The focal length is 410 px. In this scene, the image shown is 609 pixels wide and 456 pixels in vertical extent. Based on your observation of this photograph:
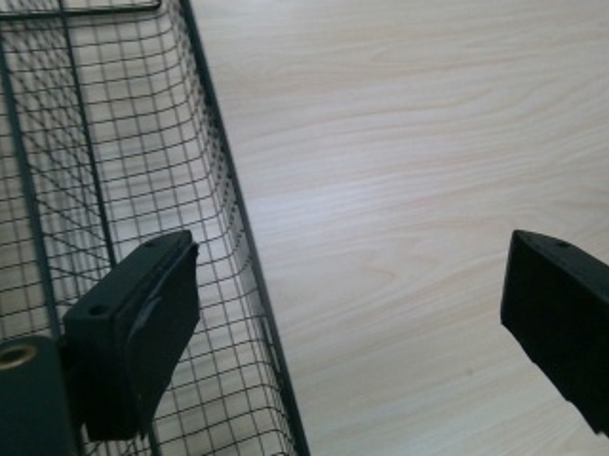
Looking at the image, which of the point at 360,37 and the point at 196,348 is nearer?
the point at 196,348

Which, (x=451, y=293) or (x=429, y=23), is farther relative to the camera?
(x=429, y=23)

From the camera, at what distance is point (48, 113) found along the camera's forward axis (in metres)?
0.283

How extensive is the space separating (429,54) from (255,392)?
0.318 meters

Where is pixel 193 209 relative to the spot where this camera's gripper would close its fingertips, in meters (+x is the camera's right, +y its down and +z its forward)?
(-0.088, -0.020, 0.176)

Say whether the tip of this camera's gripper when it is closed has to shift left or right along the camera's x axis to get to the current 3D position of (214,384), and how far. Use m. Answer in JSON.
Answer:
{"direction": "left", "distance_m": 0.070}

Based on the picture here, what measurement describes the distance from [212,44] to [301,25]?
0.256ft

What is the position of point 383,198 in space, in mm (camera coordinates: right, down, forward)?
(63, -24, 328)

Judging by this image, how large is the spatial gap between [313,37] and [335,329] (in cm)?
23.9

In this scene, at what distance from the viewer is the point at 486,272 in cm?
33.5

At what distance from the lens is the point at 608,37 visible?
0.432 metres

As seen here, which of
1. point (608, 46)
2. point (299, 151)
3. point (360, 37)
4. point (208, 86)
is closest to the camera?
point (208, 86)

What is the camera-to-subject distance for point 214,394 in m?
0.270

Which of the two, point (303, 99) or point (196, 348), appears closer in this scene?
point (196, 348)

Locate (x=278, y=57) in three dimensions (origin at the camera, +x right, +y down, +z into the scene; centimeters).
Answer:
(-2.1, -13.8, 33.3)

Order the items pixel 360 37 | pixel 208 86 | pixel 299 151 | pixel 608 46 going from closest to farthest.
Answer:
pixel 208 86
pixel 299 151
pixel 360 37
pixel 608 46

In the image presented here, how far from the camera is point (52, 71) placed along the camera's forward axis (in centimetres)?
28.8

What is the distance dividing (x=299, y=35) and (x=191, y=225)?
184mm

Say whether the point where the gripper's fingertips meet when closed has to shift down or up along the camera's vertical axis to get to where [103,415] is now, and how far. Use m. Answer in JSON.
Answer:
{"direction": "down", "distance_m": 0.023}

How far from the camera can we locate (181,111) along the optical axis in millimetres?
303

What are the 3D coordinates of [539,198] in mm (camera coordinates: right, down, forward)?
(209, -26, 364)

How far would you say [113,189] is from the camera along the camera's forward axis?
0.280m

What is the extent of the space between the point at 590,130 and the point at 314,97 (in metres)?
0.279

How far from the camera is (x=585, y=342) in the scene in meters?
0.073

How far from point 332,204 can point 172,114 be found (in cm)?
13.5

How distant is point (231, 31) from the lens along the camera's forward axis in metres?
0.327

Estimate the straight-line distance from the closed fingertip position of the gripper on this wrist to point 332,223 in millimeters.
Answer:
201
